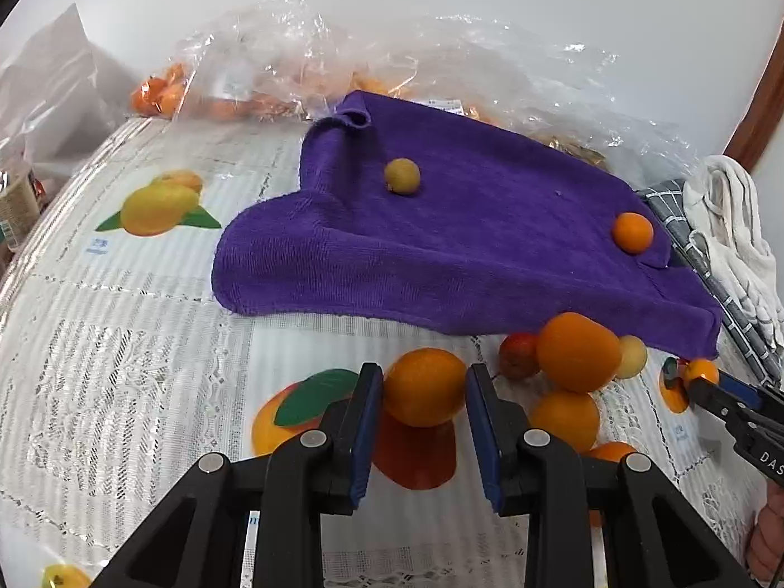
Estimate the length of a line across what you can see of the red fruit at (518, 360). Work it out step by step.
Actual size ≈ 2.4 cm
Edge pixels: (516, 333), (520, 381)
Apparent size = √((520 - 516)² + (381 - 333)²) = 48 px
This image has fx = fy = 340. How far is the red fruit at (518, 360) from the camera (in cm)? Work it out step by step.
Distance = focal length × actual size / apparent size = 340 × 2.4 / 48 = 17.0 cm
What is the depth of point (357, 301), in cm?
15.5
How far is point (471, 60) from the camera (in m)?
0.318
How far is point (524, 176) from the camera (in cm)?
32.5
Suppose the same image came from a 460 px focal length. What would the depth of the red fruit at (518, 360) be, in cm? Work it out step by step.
Distance = focal length × actual size / apparent size = 460 × 2.4 / 48 = 23.0 cm
